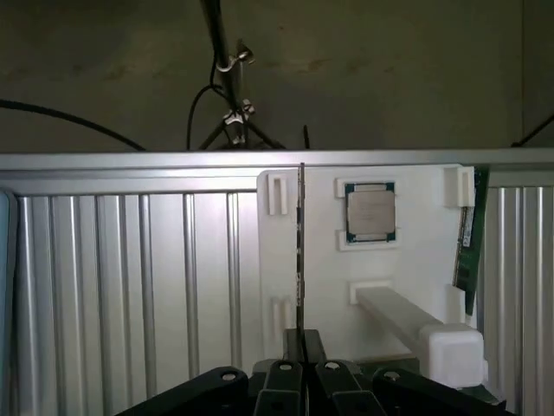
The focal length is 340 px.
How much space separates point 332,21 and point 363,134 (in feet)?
1.348

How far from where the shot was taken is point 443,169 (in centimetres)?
31.1

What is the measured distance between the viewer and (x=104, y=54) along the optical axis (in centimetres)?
112.0

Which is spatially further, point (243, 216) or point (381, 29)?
point (381, 29)

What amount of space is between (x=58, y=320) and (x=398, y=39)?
51.39 inches

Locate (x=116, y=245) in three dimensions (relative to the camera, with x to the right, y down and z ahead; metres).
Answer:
(-0.142, 0.030, 0.300)

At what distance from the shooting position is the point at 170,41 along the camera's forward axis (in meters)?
1.136

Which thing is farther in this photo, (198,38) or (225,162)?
(198,38)

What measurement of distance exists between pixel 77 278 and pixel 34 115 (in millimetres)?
1081

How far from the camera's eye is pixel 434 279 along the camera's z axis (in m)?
0.316

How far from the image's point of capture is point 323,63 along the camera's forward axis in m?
1.177

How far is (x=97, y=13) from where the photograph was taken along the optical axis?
111.8 cm

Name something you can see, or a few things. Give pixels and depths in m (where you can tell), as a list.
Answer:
- ram (299, 250)
- loose processor chip (370, 212): 0.296 m

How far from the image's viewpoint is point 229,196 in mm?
308

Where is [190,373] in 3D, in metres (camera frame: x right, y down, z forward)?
(-0.079, 0.147, 0.309)

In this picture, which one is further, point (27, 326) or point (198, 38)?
point (198, 38)

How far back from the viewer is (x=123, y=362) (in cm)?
30.2

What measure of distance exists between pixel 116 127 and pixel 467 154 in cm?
109.3
